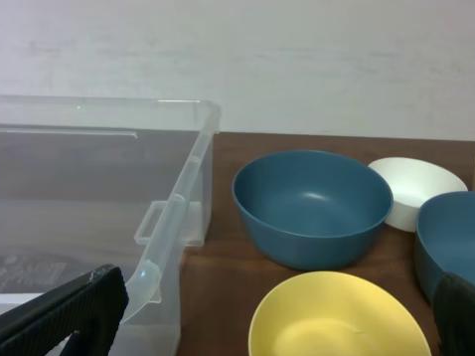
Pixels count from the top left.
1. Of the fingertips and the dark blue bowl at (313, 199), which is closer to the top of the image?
the dark blue bowl at (313, 199)
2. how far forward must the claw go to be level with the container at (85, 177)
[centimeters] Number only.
27.7
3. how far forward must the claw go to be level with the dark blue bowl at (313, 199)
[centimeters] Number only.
28.8
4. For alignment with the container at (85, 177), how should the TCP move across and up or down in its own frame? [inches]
left: 9.0; down: 3.5
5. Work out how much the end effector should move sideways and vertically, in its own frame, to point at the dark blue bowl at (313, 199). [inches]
right: 1.9; down: 4.8
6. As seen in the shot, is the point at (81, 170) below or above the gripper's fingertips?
above
